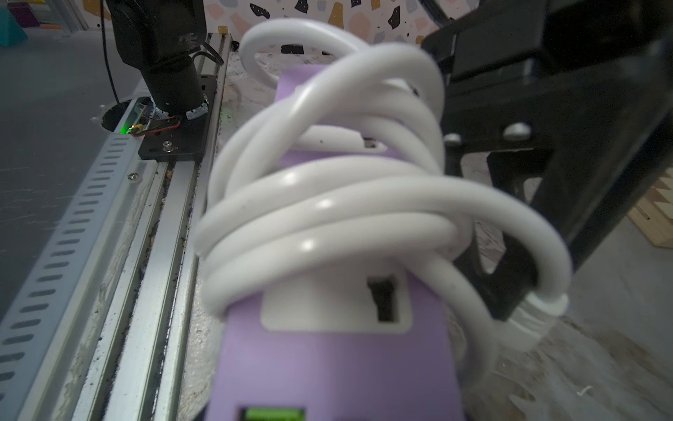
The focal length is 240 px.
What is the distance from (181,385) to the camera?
0.549 feet

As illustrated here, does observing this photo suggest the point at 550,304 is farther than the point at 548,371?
No

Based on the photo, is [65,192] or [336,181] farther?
[65,192]

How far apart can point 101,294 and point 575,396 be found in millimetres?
390

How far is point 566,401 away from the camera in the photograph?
7.25 inches

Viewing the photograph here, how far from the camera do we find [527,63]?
2.68 inches

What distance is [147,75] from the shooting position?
0.286 metres

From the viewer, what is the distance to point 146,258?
0.226 m

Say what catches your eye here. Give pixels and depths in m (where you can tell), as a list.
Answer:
- power strip (328,364): 0.049 m
- cord (328,218)

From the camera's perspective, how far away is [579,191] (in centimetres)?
6.4

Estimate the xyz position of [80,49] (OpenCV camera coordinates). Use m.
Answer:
(-0.460, -0.272, 0.430)

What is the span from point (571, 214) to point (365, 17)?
0.677 meters

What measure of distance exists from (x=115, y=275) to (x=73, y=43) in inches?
20.13

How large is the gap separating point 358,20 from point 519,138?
0.656 m

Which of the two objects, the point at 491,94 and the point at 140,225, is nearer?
the point at 491,94

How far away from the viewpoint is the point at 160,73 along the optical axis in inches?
11.21

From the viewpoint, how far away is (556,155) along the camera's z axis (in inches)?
2.62

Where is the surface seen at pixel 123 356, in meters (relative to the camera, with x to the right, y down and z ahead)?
(-0.153, 0.102, 0.173)
